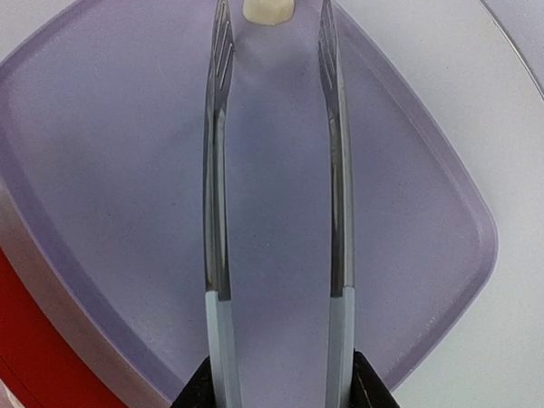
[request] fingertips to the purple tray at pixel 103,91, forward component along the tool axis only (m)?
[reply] Approx. 0.10 m.
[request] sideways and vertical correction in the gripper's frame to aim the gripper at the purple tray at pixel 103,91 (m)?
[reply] Move the gripper 0.10 m to the left and 0.08 m up.
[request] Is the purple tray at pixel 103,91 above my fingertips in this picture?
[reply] Yes.
